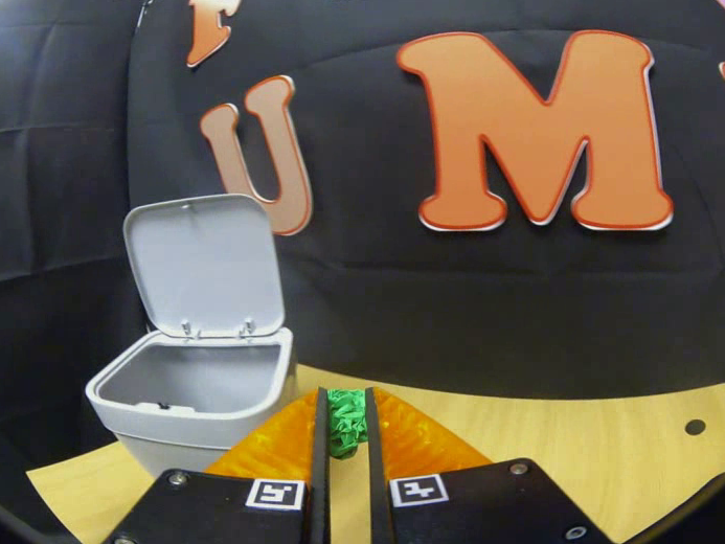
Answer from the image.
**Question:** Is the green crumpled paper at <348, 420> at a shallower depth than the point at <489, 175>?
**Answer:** Yep.

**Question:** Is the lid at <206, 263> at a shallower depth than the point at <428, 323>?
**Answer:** Yep.

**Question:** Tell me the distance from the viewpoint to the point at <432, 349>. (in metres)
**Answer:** Around 0.560 metres.

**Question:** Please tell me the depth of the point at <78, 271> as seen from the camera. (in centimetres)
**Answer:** Maybe 69.2 centimetres.

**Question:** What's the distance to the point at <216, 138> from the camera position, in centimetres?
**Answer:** That's 54.5 centimetres.

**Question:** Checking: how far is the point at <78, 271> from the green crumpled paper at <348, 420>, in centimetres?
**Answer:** About 97.1 centimetres, straight-line.

